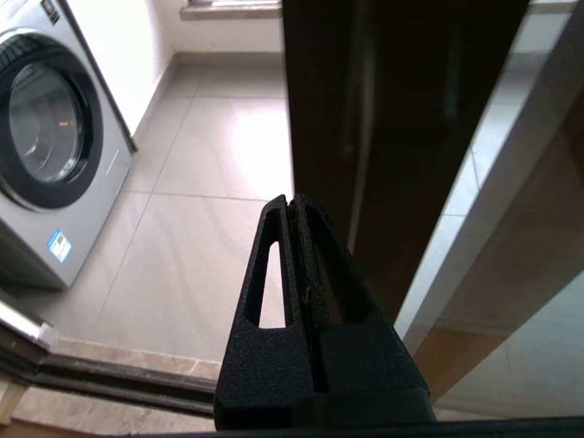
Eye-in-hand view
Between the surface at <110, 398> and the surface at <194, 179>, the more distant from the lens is the surface at <194, 179>.
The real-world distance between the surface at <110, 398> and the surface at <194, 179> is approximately 79.0 centimetres.
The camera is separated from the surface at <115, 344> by 114.1 centimetres.
